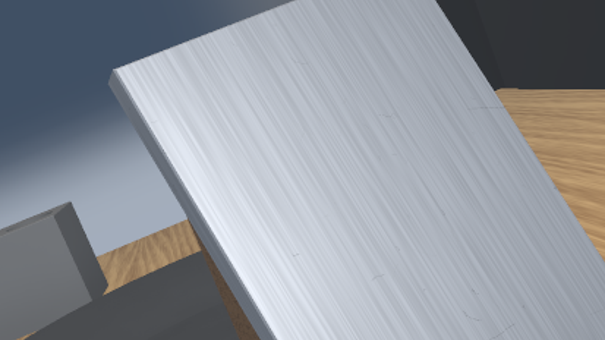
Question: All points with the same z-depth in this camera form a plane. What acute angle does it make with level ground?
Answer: about 83°

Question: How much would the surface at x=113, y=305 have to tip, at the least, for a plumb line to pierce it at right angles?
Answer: about 25°

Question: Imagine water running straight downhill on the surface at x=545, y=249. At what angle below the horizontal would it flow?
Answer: about 70°

